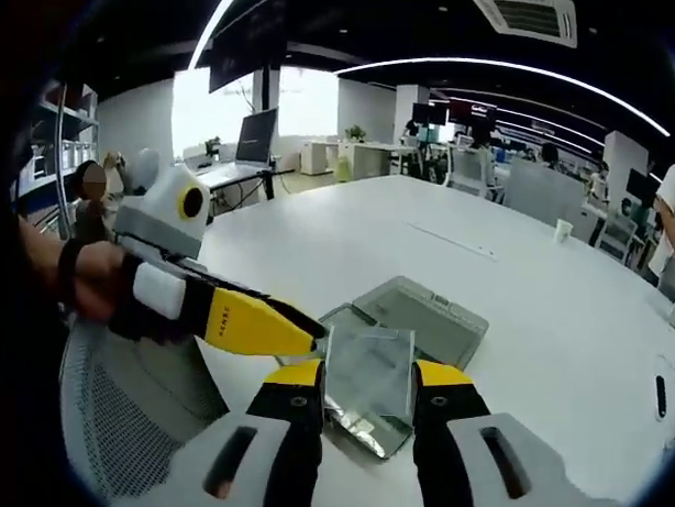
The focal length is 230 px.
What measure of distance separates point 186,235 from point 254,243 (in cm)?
40.2

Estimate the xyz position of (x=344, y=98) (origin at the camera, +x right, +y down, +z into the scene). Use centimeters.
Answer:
(8.4, -392.6, 491.3)

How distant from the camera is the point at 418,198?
874 mm

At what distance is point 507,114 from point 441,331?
651.9 centimetres

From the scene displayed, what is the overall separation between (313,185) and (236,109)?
2292mm

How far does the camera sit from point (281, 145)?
4.57 metres

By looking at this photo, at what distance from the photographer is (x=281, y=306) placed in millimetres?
176

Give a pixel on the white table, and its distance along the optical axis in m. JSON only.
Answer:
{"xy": [540, 288], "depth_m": 0.356}

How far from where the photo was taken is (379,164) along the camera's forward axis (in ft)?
14.30

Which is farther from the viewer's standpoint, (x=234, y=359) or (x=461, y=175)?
(x=461, y=175)

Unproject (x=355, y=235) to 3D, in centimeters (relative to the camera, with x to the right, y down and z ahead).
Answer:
(4.5, -4.3, 56.9)

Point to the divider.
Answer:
[369,371]

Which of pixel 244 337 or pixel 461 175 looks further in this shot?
pixel 461 175

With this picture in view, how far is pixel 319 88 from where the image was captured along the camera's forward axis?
4.47m

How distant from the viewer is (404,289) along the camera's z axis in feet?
1.12

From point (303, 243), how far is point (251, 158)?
612 mm

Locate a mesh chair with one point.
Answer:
[133,420]

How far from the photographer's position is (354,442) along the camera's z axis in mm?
170

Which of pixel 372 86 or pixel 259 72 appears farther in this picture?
pixel 372 86

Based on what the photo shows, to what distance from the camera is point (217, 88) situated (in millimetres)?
764
